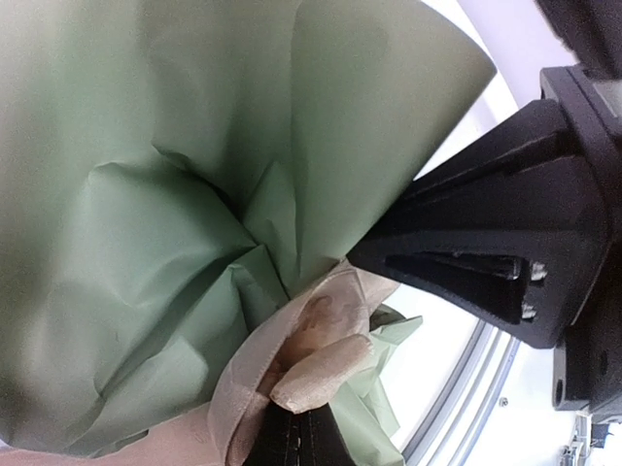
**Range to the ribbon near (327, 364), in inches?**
Around 3 in.

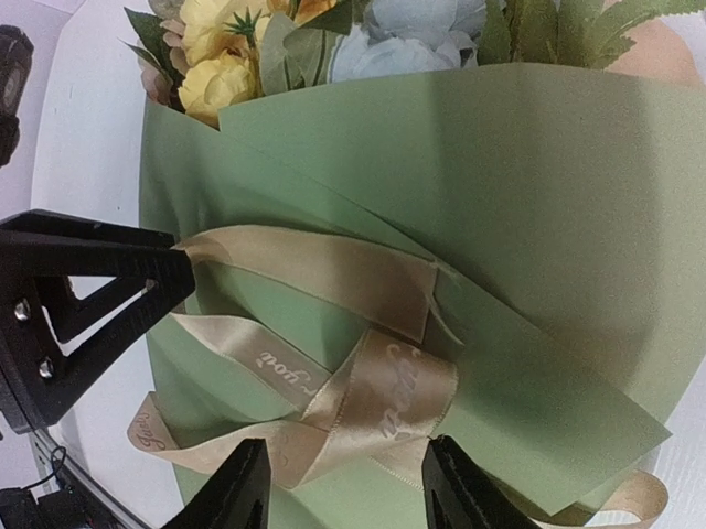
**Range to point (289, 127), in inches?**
Around 5 in.

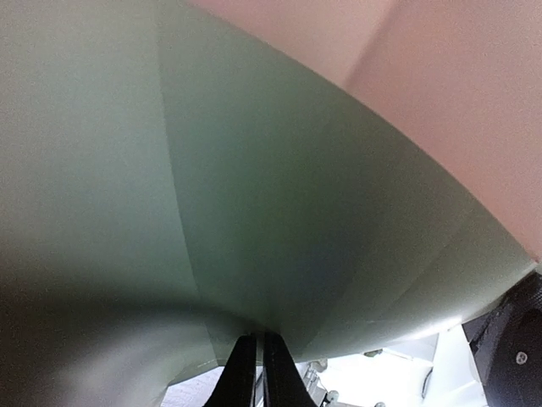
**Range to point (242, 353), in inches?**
Around 3 in.

